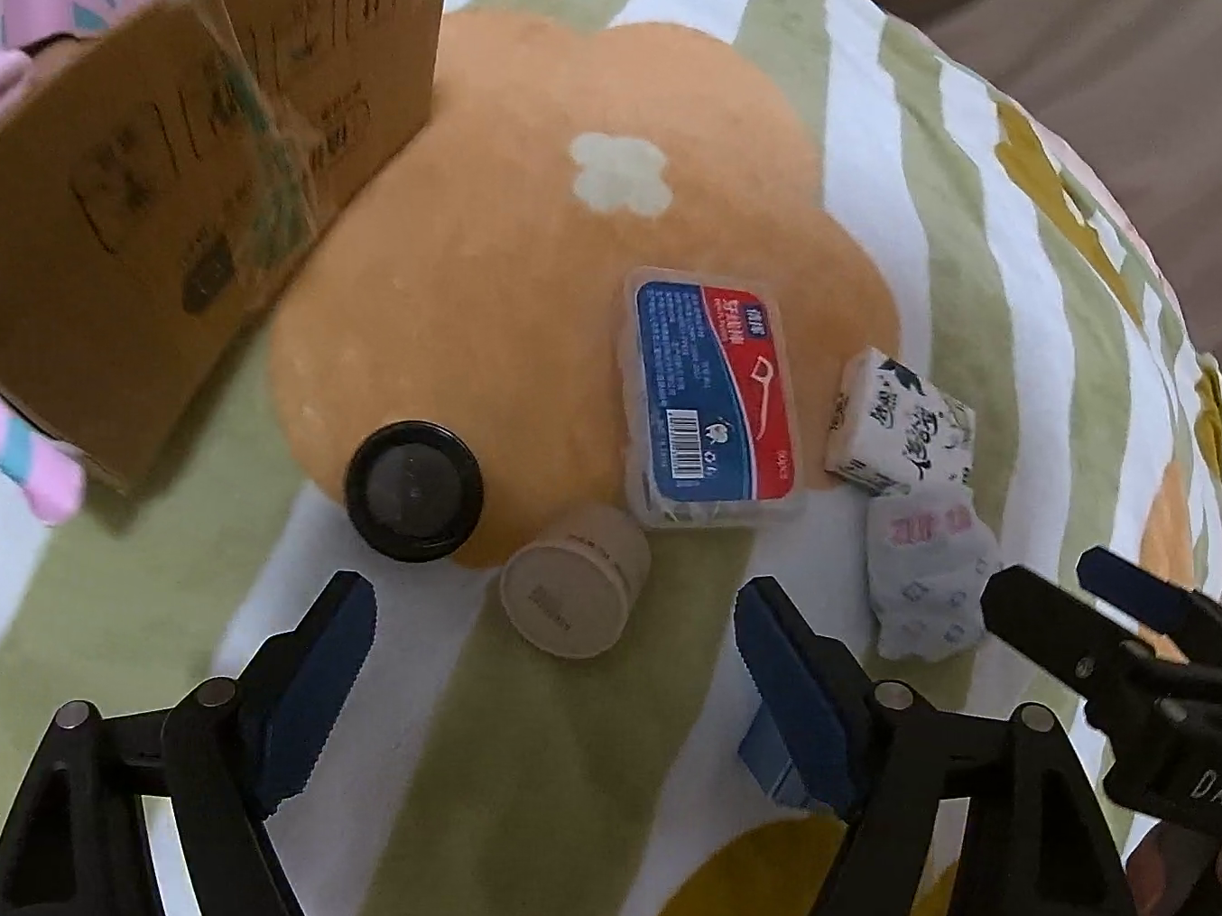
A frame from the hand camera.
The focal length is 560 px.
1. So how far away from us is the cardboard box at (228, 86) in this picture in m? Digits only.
0.086
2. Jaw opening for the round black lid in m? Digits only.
0.038
